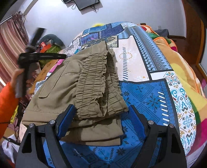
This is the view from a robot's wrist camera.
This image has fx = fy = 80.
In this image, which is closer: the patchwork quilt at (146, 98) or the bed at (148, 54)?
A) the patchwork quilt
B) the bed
A
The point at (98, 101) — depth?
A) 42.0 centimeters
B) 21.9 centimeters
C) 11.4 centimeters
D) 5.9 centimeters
C
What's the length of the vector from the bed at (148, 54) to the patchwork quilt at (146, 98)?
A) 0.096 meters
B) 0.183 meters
B
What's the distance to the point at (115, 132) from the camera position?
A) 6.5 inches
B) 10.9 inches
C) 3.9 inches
C
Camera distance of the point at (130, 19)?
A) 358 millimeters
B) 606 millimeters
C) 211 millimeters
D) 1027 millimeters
D
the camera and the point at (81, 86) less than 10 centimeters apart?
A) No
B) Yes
A
